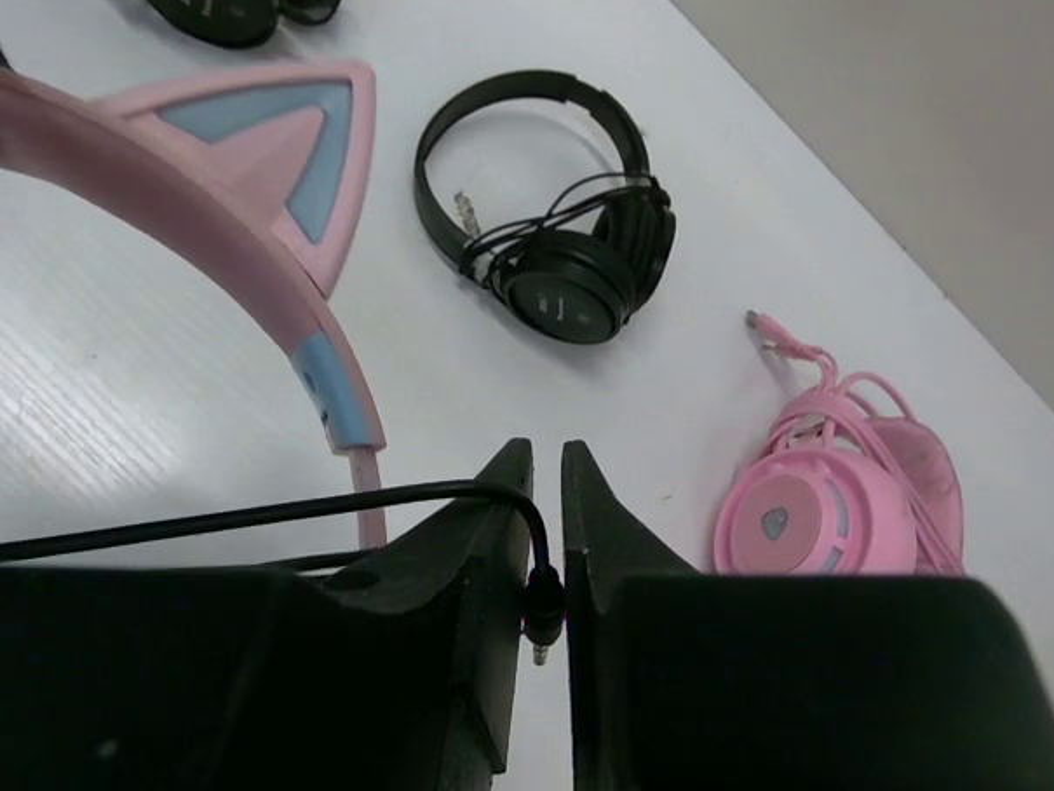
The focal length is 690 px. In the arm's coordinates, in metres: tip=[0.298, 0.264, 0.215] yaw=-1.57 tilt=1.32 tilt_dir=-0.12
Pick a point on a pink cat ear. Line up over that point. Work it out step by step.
Pink cat ear: pixel (284, 129)
Spot straight below the gripper: (383, 571)
Error right in the picture ≈ -0.063 m
Error up in the picture ≈ 0.053 m
Picture right, in the arm's axes = (cos(yaw), sin(yaw)) = (cos(-1.57), sin(-1.57)) = (0.001, -1.000)
Picture up, in the arm's axes = (-sin(yaw), cos(yaw)) = (1.000, 0.001)
Move = error right × picture right + error up × picture up = -0.063 × (0.001, -1.000) + 0.053 × (1.000, 0.001) = (0.053, 0.063) m
Goal = tip + move = (0.298, 0.264) + (0.053, 0.063) = (0.351, 0.327) m
Distance to move = √(0.053² + 0.063²) = 0.082 m
Already lined up (within 0.02 m)? 0.082 ≥ 0.02, so no
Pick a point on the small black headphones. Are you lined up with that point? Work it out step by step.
Small black headphones: pixel (570, 284)
Spot straight below the gripper: (383, 571)
Error right in the picture ≈ 0.068 m
Error up in the picture ≈ 0.138 m
Picture right, in the arm's axes = (cos(yaw), sin(yaw)) = (cos(-1.57), sin(-1.57)) = (0.001, -1.000)
Picture up, in the arm's axes = (-sin(yaw), cos(yaw)) = (1.000, 0.001)
Move = error right × picture right + error up × picture up = 0.068 × (0.001, -1.000) + 0.138 × (1.000, 0.001) = (0.138, -0.068) m
Goal = tip + move = (0.298, 0.264) + (0.138, -0.068) = (0.436, 0.196) m
Distance to move = √(0.138² + (-0.068)²) = 0.154 m
Lined up (within 0.02 m)? 0.154 ≥ 0.02, so no
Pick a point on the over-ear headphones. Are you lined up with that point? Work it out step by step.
Over-ear headphones: pixel (849, 490)
Spot straight below the gripper: (383, 571)
Error right in the picture ≈ 0.209 m
Error up in the picture ≈ 0.041 m
Picture right, in the arm's axes = (cos(yaw), sin(yaw)) = (cos(-1.57), sin(-1.57)) = (0.001, -1.000)
Picture up, in the arm's axes = (-sin(yaw), cos(yaw)) = (1.000, 0.001)
Move = error right × picture right + error up × picture up = 0.209 × (0.001, -1.000) + 0.041 × (1.000, 0.001) = (0.041, -0.209) m
Goal = tip + move = (0.298, 0.264) + (0.041, -0.209) = (0.339, 0.055) m
Distance to move = √(0.041² + (-0.209)²) = 0.213 m
Lined up (within 0.02 m)? 0.213 ≥ 0.02, so no
